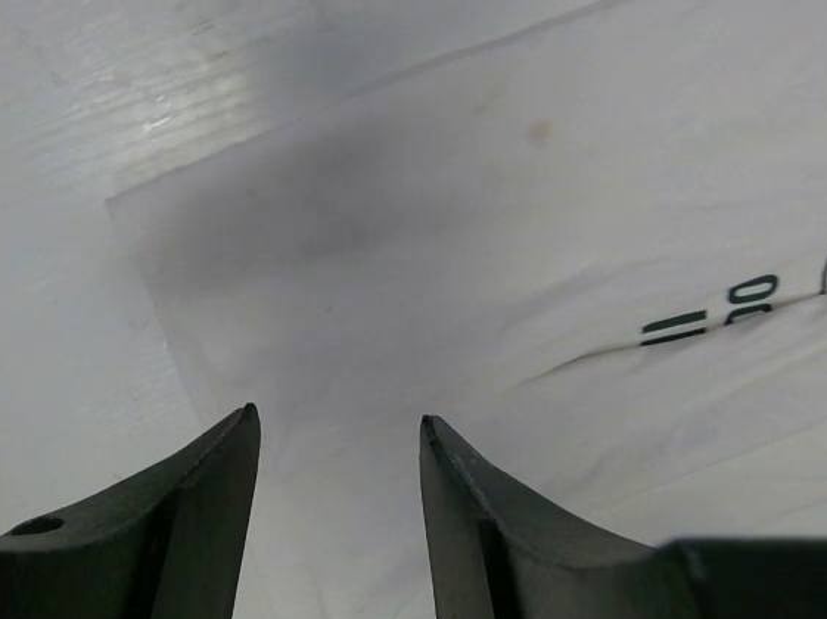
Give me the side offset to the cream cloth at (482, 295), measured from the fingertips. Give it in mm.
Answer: right by 53
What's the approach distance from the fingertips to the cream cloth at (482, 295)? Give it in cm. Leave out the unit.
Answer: 8.4
